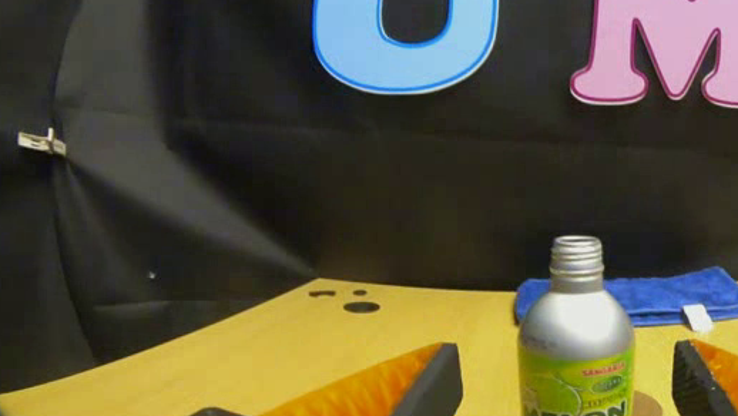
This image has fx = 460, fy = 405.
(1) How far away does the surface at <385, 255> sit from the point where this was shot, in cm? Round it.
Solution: 72 cm
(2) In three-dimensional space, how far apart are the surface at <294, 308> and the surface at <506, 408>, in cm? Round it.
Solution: 36 cm
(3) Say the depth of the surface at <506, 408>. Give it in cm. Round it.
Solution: 35 cm
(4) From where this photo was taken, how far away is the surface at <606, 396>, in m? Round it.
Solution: 0.19 m
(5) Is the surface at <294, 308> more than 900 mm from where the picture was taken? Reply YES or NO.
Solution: NO
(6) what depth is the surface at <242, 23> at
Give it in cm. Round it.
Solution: 70 cm
